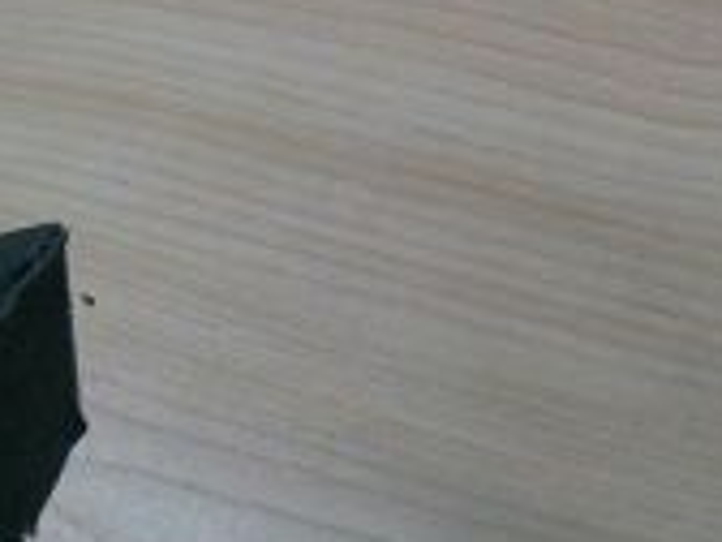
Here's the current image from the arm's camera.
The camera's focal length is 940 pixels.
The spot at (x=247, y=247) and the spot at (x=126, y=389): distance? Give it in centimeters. About 3.4cm
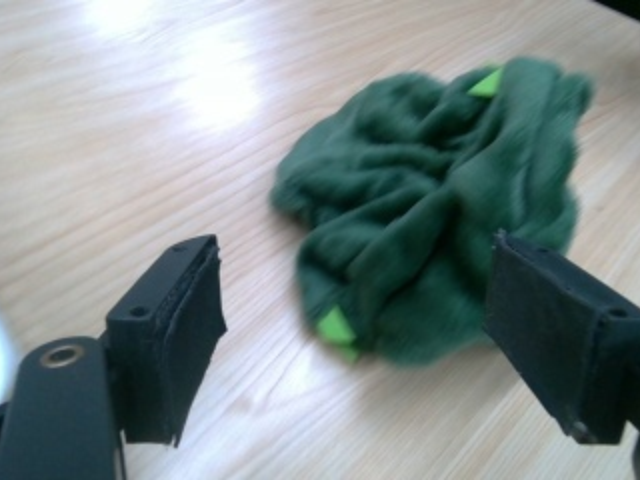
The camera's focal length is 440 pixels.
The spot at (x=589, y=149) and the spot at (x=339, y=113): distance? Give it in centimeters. About 18.7cm
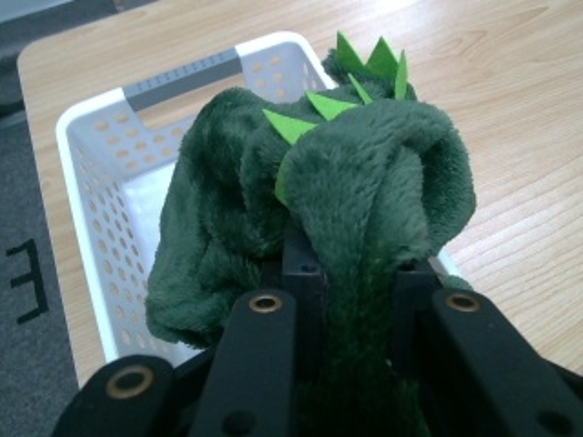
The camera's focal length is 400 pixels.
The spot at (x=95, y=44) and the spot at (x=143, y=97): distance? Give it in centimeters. About 17.9cm
